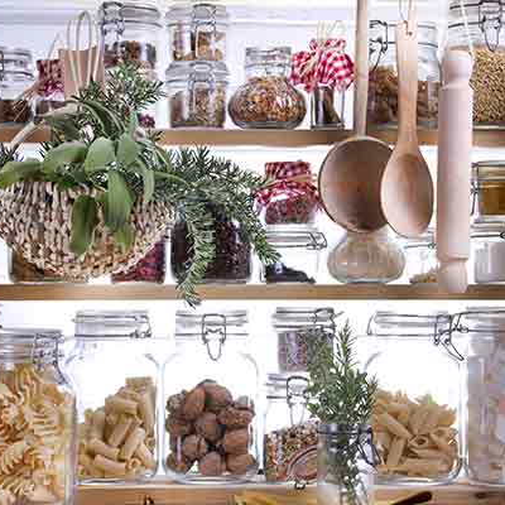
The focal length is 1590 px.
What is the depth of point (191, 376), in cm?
208.9
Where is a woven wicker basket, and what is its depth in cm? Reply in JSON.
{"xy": [53, 230], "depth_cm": 173.4}
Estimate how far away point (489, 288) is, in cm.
209.7
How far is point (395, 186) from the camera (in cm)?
198.2
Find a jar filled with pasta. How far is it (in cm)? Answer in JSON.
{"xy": [115, 395], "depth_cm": 205.3}
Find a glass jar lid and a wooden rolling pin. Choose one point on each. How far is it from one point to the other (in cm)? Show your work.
Glass jar lid: pixel (112, 325), depth: about 208.8 cm
Wooden rolling pin: pixel (453, 172), depth: about 192.5 cm
Offset across the image: about 46.8 cm
Depth offset = 208.8 - 192.5 = 16.3 cm
Straight-line distance = sqrt(offset across the image^2 + depth offset^2) = sqrt(46.8^2 + 16.3^2) = 49.6 cm
